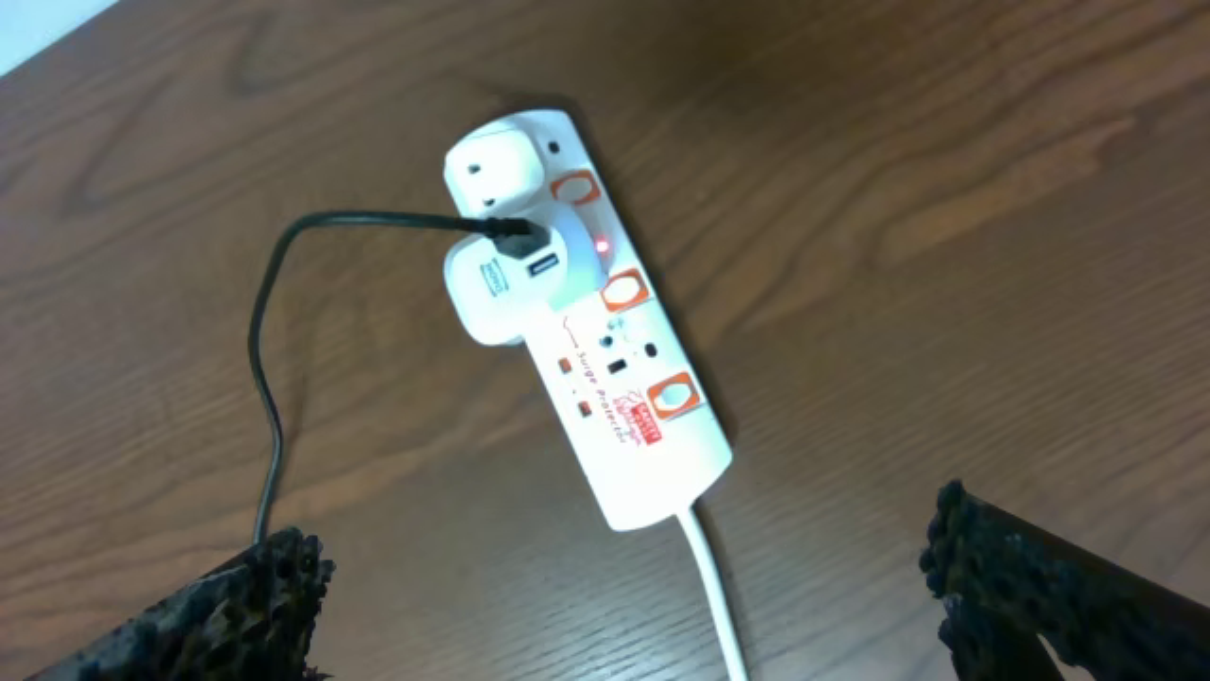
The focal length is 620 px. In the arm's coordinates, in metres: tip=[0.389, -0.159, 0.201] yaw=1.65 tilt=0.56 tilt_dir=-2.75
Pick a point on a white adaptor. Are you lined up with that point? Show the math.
White adaptor: pixel (564, 299)
Going straight down, the gripper lands at: (677, 457)
Error right in the picture ≈ -0.046 m
Error up in the picture ≈ 0.068 m
Picture right, in the arm's axes = (cos(yaw), sin(yaw)) = (cos(1.65), sin(1.65)) = (-0.079, 0.997)
Picture up, in the arm's axes = (-sin(yaw), cos(yaw)) = (-0.997, -0.079)
Move = error right × picture right + error up × picture up = -0.046 × (-0.079, 0.997) + 0.068 × (-0.997, -0.079) = (-0.064, -0.051) m
Goal = tip + move = (0.389, -0.159) + (-0.064, -0.051) = (0.325, -0.210) m
Distance to move = √((-0.064)² + (-0.051)²) = 0.082 m
Lined up (within 0.02 m)? 0.082 ≥ 0.02, so no
